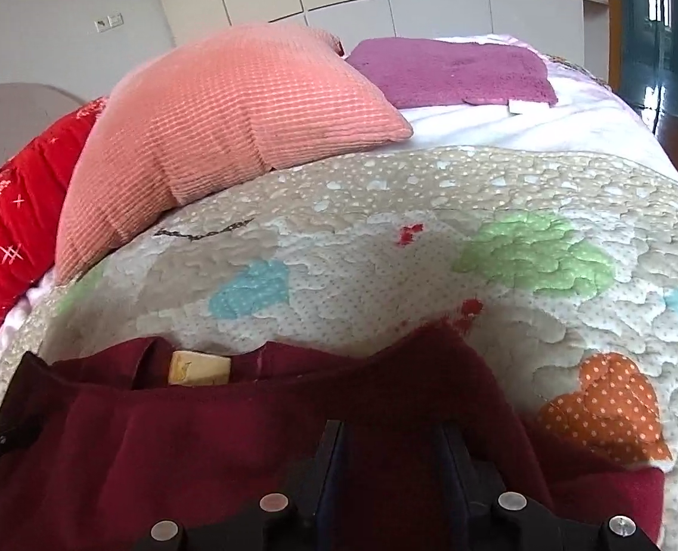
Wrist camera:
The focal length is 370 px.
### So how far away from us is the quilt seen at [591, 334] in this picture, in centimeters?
13.9

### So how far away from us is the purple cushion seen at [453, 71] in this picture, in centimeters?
45.6

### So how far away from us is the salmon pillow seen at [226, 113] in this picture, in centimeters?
30.7

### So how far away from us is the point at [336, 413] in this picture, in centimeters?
13.3

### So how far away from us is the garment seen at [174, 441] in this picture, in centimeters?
14.6

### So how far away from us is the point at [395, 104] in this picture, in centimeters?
45.0

